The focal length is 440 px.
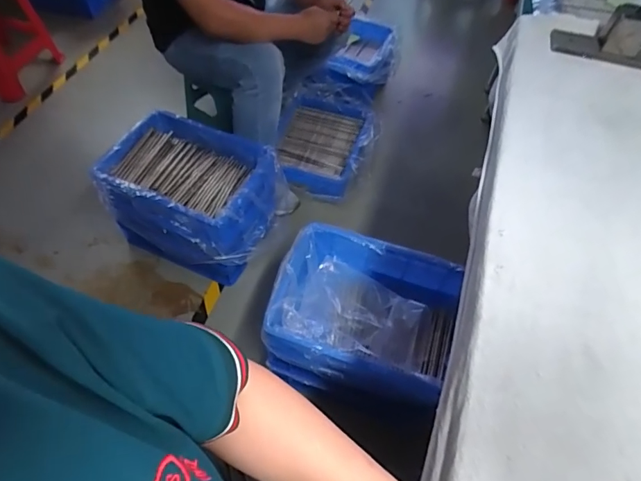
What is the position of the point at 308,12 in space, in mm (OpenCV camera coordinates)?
(-32, -566, 1104)

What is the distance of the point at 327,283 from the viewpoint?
3.460ft

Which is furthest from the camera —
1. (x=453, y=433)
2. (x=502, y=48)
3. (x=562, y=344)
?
(x=502, y=48)

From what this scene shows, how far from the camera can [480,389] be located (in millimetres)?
413

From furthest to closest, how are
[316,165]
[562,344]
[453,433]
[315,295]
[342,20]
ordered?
1. [316,165]
2. [342,20]
3. [315,295]
4. [562,344]
5. [453,433]

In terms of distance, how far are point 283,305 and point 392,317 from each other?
23.4cm

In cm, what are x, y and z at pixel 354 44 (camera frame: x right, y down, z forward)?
(12.4, -74.1, 168.1)

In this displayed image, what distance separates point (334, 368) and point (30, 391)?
2.573ft

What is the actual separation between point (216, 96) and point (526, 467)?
143.6cm

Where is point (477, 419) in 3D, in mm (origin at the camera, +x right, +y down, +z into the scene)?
(140, 161, 399)

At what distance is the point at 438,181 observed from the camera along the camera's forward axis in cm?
167.2

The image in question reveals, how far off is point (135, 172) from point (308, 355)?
0.675 meters

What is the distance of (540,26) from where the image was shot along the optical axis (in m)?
0.773

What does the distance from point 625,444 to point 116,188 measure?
1069mm

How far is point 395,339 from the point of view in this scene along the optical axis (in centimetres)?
93.4

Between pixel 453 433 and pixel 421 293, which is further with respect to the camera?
pixel 421 293

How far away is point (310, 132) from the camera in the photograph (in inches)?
62.44

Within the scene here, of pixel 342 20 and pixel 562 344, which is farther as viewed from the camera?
pixel 342 20

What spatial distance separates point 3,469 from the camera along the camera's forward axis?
0.155m

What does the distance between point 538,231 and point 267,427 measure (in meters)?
0.382

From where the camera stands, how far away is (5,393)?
164mm

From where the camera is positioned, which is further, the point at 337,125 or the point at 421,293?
the point at 337,125

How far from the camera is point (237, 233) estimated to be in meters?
1.155
